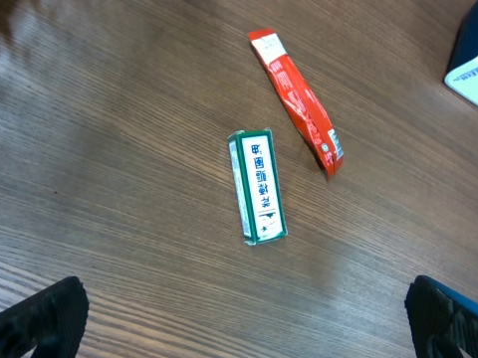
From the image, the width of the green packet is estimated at four centimetres.
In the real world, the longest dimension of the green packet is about nine centimetres.
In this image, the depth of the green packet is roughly twenty-seven centimetres.
